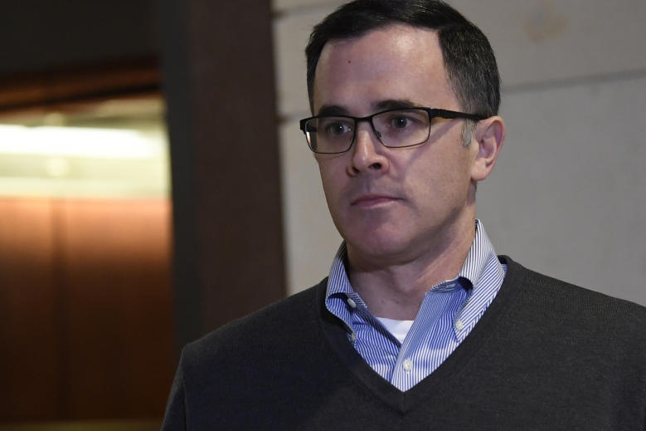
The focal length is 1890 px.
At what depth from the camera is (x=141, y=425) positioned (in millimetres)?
9448

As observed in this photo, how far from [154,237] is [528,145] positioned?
454 centimetres

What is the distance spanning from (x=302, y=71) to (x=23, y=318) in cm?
371

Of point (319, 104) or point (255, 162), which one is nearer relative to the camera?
point (319, 104)

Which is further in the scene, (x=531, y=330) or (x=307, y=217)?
(x=307, y=217)

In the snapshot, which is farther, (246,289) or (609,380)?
(246,289)

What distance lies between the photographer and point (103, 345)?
9.43 meters

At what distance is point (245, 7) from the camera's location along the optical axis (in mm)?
5990

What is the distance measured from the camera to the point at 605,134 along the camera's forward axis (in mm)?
5341

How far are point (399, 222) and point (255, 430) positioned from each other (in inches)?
16.3

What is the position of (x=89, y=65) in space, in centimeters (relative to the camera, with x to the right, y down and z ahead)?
(-81, -52, 657)

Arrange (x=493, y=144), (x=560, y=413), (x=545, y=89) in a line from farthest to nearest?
(x=545, y=89) > (x=493, y=144) > (x=560, y=413)

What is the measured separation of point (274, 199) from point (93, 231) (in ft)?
12.1

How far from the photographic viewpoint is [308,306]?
328 cm

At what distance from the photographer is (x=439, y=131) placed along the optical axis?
125 inches

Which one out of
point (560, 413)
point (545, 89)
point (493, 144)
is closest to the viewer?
point (560, 413)

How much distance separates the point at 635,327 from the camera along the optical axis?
299cm

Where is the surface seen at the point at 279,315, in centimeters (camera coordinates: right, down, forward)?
(-8, 17, 330)

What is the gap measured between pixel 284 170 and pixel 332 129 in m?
2.80

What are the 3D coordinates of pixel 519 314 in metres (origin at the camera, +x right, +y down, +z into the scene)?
(0.32, 0.16, 3.06)

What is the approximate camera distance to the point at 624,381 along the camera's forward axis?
289 centimetres

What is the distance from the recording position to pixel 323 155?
320cm

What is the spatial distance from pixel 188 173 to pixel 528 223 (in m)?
1.17
